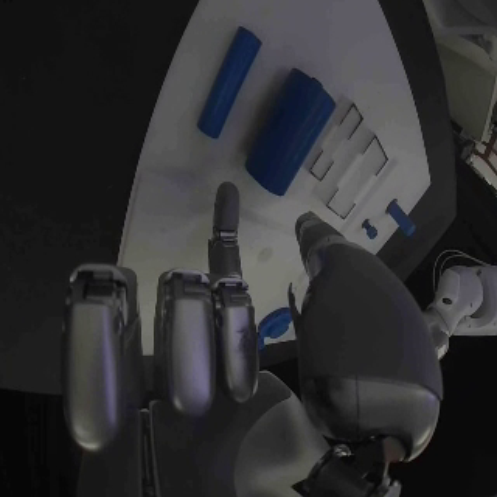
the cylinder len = 5.9 centimetres
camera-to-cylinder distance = 10.9 centimetres
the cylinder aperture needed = 3.0 centimetres
